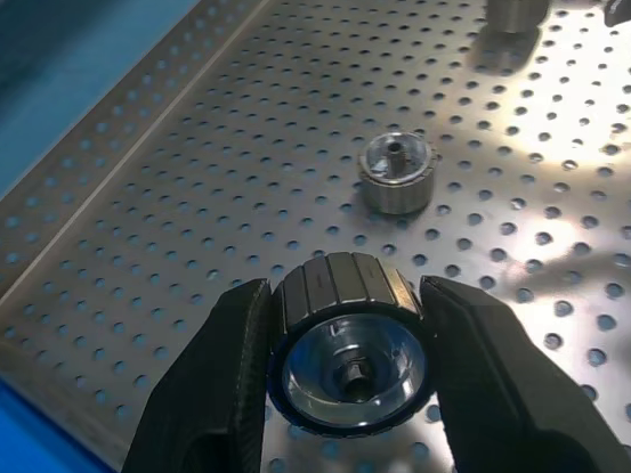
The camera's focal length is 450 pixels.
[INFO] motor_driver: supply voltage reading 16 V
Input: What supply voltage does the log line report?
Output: The log line reports a supply voltage of 16 V.
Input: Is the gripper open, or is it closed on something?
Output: The gripper is closed around a round ribbed part.
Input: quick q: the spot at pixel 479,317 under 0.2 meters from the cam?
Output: Yes.
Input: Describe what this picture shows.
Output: Two black gripper fingers hold a round ribbed part with a hollow end above a perforated metal surface, where another similar round part is standing.
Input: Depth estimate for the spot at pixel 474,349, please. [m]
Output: It's about 0.074 meters away.
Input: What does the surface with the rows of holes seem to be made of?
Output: Shiny grey metal
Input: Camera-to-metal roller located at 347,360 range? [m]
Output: It's about 0.093 meters away.
